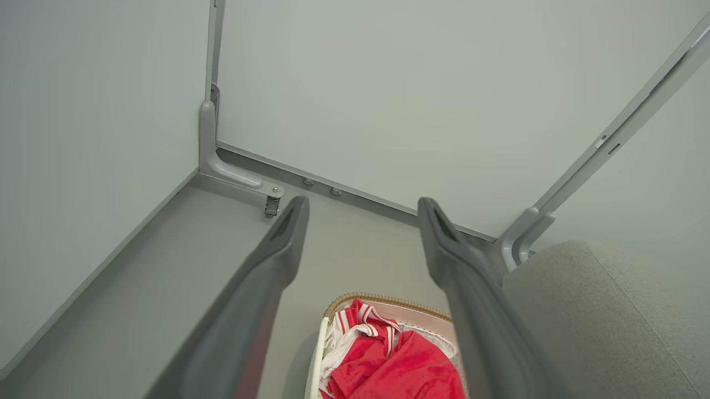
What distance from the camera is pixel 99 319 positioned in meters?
0.441

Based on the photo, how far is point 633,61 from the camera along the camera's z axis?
58.3 cm

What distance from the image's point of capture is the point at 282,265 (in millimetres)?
86

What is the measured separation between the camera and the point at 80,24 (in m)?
0.264

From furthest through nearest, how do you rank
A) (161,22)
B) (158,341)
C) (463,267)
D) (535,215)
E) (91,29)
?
(535,215), (158,341), (161,22), (91,29), (463,267)

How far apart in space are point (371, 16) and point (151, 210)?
61.2cm

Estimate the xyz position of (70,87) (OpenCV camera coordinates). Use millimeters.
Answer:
(-318, -134, 278)

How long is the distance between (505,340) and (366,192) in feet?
2.599

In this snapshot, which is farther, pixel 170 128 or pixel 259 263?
pixel 170 128

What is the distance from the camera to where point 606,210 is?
83.4cm

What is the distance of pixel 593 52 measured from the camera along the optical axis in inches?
22.91

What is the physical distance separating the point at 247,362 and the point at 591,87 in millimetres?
884

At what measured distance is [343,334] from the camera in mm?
443

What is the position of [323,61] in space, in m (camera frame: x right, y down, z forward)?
(-0.079, -0.349, 0.633)

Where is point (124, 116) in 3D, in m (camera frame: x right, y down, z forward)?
(-0.336, -0.133, 0.376)

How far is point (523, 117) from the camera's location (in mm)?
684

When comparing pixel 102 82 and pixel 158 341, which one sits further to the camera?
pixel 158 341

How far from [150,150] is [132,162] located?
0.045 metres

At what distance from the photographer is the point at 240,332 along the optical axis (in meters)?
0.063

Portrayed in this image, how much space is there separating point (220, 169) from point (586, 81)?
36.08 inches

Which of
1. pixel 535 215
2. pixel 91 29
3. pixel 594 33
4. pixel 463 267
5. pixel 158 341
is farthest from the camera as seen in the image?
pixel 535 215

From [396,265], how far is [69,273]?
0.687m

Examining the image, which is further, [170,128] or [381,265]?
[381,265]
